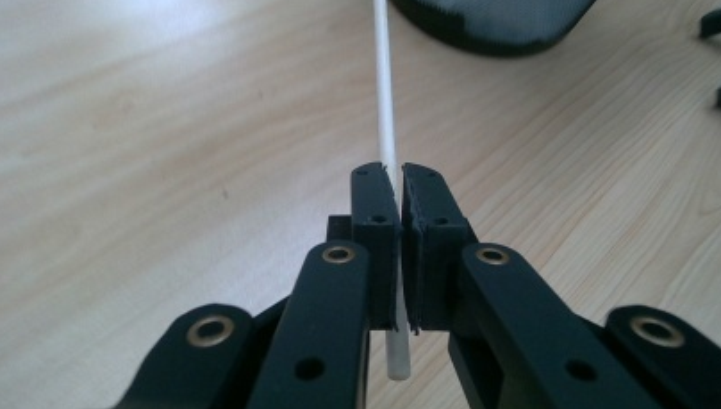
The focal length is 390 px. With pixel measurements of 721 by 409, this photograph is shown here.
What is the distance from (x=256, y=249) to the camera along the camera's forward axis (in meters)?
0.222

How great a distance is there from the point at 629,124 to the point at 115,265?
379 mm

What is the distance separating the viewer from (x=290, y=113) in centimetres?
26.6

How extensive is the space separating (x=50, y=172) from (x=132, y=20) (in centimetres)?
13.0

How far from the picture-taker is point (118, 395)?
0.602 feet

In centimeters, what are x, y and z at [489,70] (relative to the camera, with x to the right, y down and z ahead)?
(10.5, -10.9, 31.1)

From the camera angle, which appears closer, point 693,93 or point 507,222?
point 507,222

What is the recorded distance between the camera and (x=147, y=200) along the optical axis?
8.89 inches

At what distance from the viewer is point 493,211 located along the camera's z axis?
25.4 cm

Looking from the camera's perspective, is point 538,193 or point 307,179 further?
point 538,193

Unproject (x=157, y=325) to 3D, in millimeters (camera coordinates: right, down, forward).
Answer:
(-103, 62, 198)

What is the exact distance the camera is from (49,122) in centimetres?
23.9

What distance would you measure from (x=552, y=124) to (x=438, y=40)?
114 millimetres

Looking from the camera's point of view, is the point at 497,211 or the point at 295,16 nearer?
the point at 497,211

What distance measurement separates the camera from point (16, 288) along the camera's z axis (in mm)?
197

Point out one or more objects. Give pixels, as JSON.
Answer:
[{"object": "thin white stick", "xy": [382, 97]}]

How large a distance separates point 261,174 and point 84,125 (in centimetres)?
11.3

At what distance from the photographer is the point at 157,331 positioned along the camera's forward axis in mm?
197
